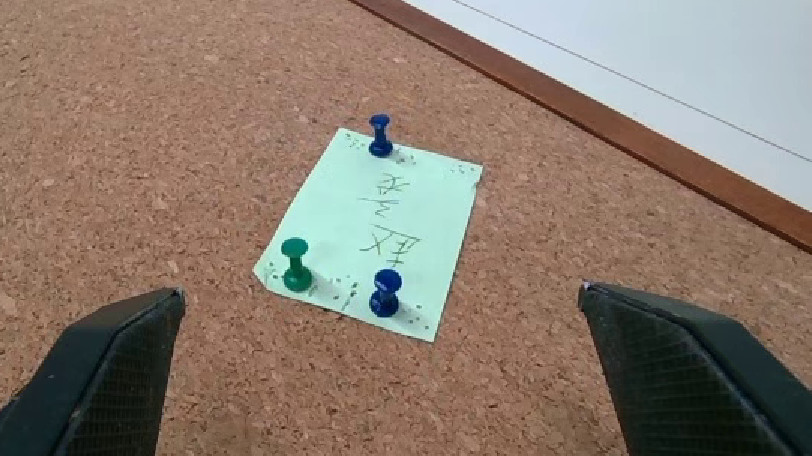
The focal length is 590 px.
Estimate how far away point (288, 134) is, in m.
0.20
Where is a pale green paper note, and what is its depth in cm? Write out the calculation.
Position in the image: (369, 213)
Edge pixels: (290, 206), (457, 254)
Size in pixels = √((457 − 290)² + (254 − 206)²) = 174 px
True size ≈ 5.1 cm
Depth = focal length × true size / size in pixels = 590 × 5.1 / 174 = 17.3 cm
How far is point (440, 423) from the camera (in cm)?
13.2
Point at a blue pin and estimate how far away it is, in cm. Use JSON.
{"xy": [380, 147], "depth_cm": 19.6}
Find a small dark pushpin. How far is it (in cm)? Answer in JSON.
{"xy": [383, 303], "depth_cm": 15.0}
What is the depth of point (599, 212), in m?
0.18
